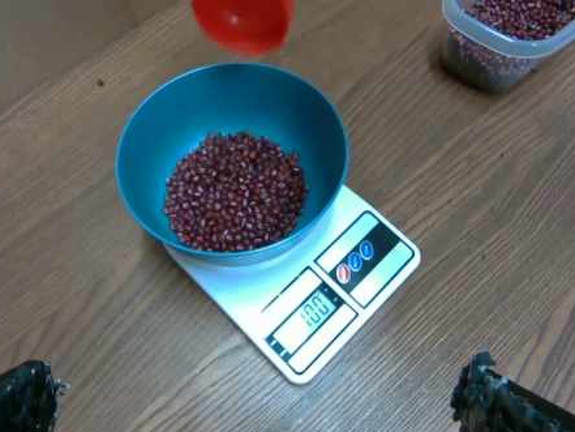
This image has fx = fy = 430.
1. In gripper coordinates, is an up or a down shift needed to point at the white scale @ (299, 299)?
down
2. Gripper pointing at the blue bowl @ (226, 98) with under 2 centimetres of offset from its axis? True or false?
False.
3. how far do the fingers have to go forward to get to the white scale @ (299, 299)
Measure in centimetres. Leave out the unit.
20.9
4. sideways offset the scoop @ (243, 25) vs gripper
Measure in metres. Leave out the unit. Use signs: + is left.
0.012
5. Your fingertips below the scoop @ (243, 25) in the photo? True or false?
True.
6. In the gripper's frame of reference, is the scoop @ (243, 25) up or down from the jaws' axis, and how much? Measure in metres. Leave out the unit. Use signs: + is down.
-0.074
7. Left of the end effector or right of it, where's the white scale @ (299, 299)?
right
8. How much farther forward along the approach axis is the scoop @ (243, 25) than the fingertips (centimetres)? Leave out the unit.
24.3
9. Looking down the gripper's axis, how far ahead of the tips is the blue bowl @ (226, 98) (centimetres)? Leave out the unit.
30.3
